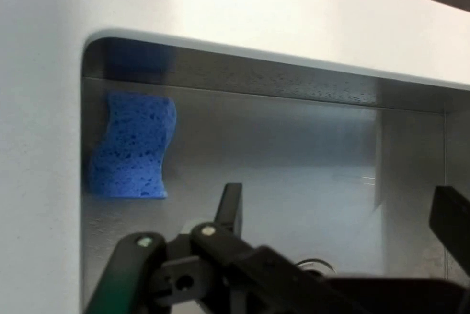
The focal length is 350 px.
camera to the steel sink at [268, 131] distance pls
A: 0.25 m
B: 0.47 m
B: 0.47 m
camera to the blue sponge at [133, 148] distance pls
A: 0.37 m
B: 0.85 m
C: 0.56 m
D: 0.25 m
A: 0.37 m
Roughly how long would you say the blue sponge at [133, 148] is?
A: 0.24 m
B: 0.11 m
B: 0.11 m
In three-dimensional space, how far apart are the blue sponge at [133, 148] and the steel sink at [268, 131]?
A: 0.18 m
B: 0.66 m
C: 1.29 m
D: 0.34 m
A: 0.18 m
